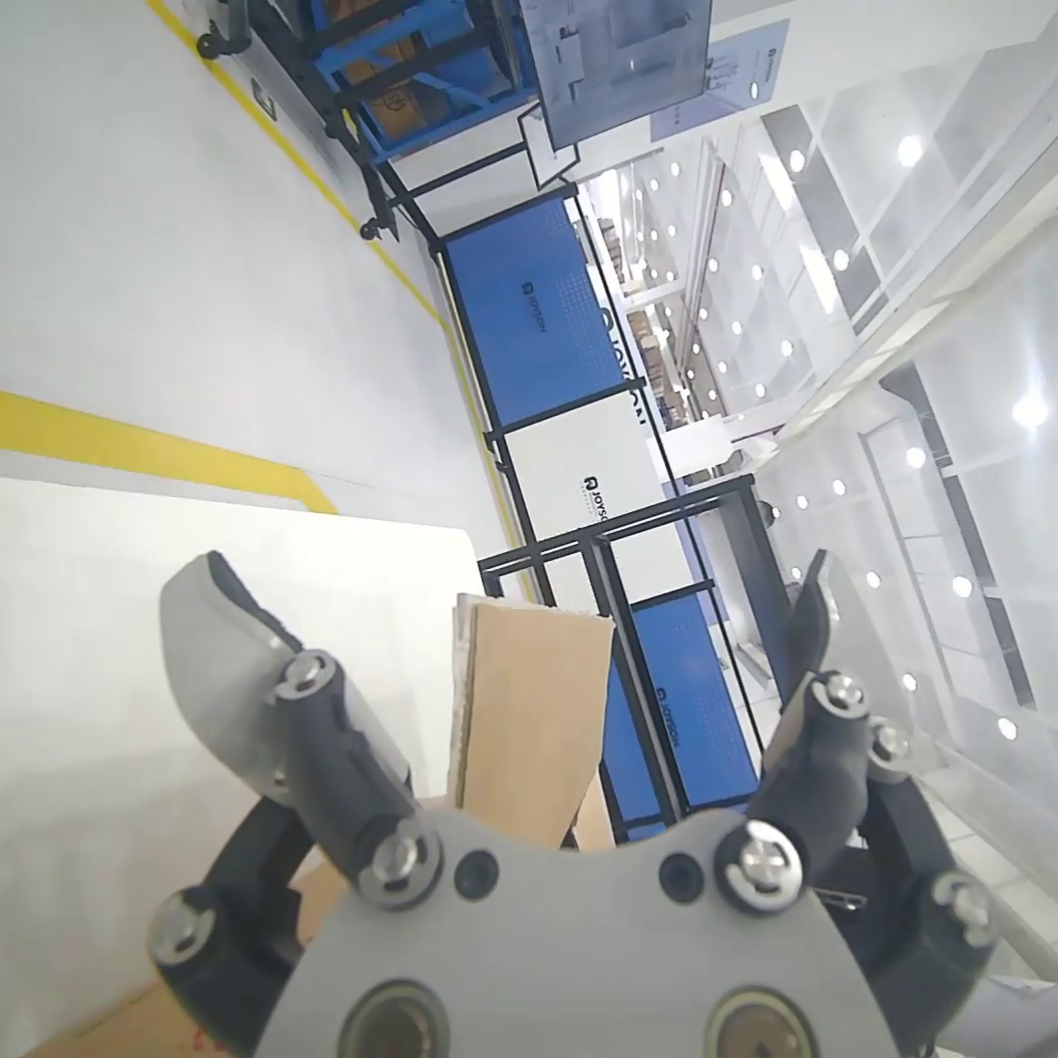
[request] Measure the width of the blue banner located at [527, 299] from the image.
[reply] Approximately 2.8 ft
[request] How much does the blue banner located at [527, 299] measure along its longest side?
[reply] Approximately 4.4 ft
[request] Compute the depth of the blue banner located at [527, 299] in camera coordinates.
[reply] Approximately 10.3 ft
